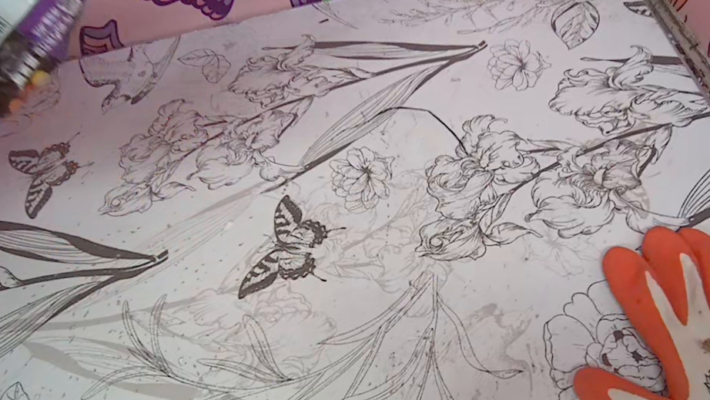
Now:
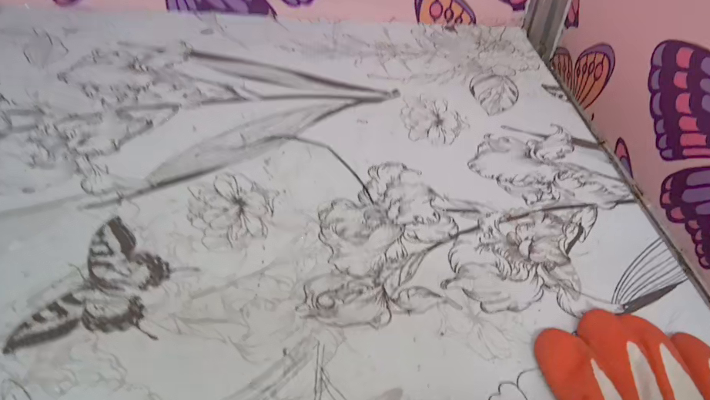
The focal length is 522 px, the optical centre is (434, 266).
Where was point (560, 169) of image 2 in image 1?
[638, 92]
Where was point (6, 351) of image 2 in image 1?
[240, 297]
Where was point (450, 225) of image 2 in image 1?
[533, 165]
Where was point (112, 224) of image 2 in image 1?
[284, 201]
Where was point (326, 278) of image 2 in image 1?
[435, 224]
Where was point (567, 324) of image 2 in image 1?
[633, 240]
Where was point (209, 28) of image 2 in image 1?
[325, 16]
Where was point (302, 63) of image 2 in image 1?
[401, 33]
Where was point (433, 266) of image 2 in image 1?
[518, 203]
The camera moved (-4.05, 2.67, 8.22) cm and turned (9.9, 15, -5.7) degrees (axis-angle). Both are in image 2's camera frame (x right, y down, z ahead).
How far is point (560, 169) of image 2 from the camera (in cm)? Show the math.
Same point in image 1: (638, 92)
Lens distortion: small, but non-square pixels can throw off triangulation
Estimated depth ≈ 41.5 cm
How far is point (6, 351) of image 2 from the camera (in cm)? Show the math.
Same point in image 1: (240, 297)
Lens distortion: small
With the camera's turn undone = (240, 297) rotated by (-9.9, -15, 5.7) degrees = (48, 371)
Shift in x = 48 - 6 = 42 px
Pixels from centre = 48 - 434 = -386 px
Depth = (focal length * move right - pixels from centre * move ahead) / shift = (522 * (-4.05) - (-386) * 8.22) / 42 = (-2114.1 - (-3172.92)) / 42 = 1058.82 / 42 = 25.2 cm
